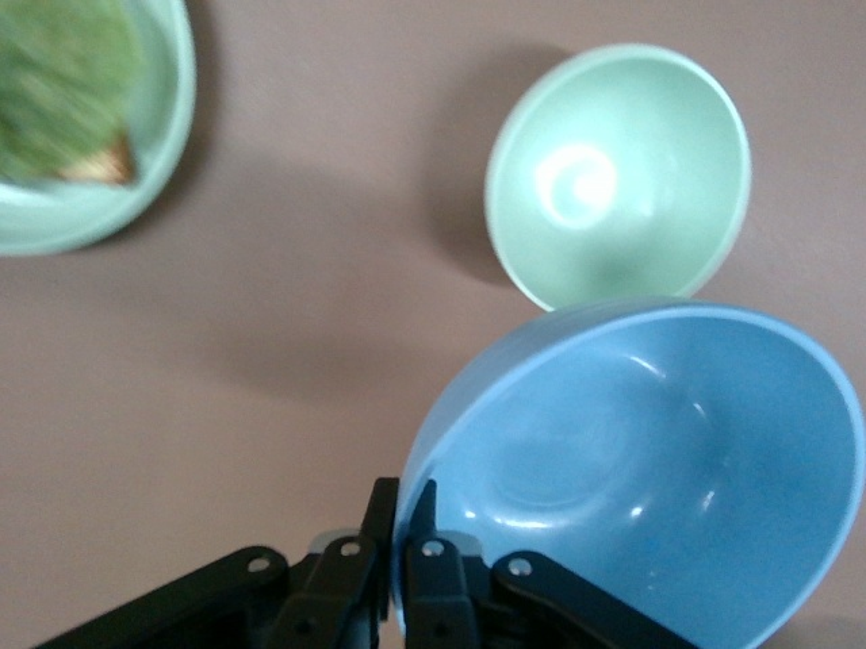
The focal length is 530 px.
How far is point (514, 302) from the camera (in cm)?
33.3
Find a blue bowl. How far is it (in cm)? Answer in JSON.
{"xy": [650, 460], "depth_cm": 18.7}
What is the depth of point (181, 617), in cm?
9.4
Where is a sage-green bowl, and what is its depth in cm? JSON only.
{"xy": [616, 176], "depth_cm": 30.0}
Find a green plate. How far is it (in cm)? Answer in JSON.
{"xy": [176, 121], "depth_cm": 25.6}
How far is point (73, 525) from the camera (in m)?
0.35
